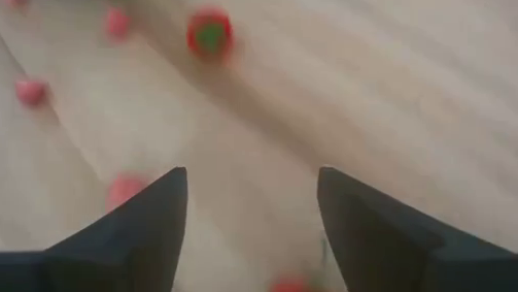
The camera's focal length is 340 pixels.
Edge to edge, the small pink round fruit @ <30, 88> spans 1.1 inches.
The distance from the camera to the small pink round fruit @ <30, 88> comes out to 12.6 inches.
